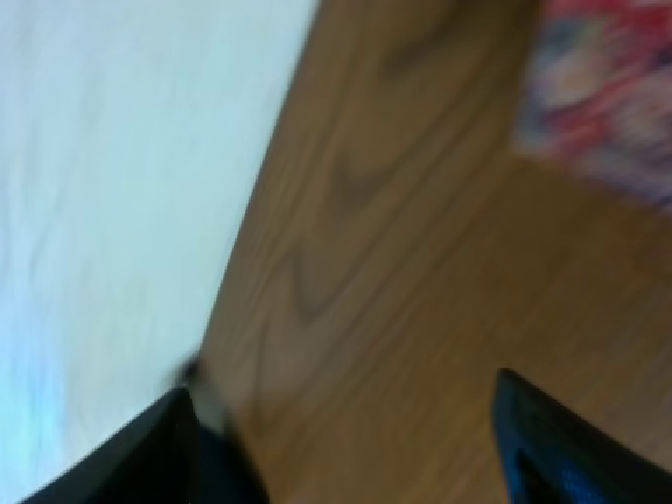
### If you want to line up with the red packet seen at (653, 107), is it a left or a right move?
right

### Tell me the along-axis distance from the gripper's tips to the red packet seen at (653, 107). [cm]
8.9

